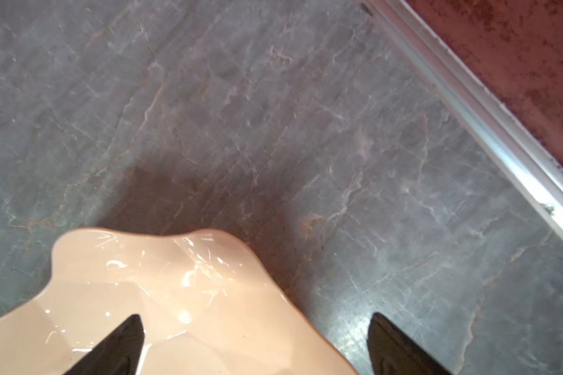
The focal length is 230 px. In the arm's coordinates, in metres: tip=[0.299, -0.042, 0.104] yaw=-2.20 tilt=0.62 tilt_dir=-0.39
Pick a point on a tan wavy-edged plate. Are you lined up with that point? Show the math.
Tan wavy-edged plate: pixel (177, 282)
Going straight down, the gripper lands at: (268, 281)
Offset right in the image ≈ -0.072 m
Offset up in the image ≈ -0.001 m
Image right, in the arm's axes = (cos(yaw), sin(yaw)) = (cos(-2.20), sin(-2.20)) = (-0.589, -0.808)
Image up, in the arm's axes = (-sin(yaw), cos(yaw)) = (0.808, -0.589)
Move = offset right × image right + offset up × image up = -0.072 × (-0.589, -0.808) + (-0.001) × (0.808, -0.589) = (0.042, 0.059) m
New position = tip + move = (0.299, -0.042) + (0.042, 0.059) = (0.341, 0.017) m
Length of the move = √(0.042² + 0.059²) = 0.072 m
Lined up (within 0.02 m)? 0.072 ≥ 0.02, so no
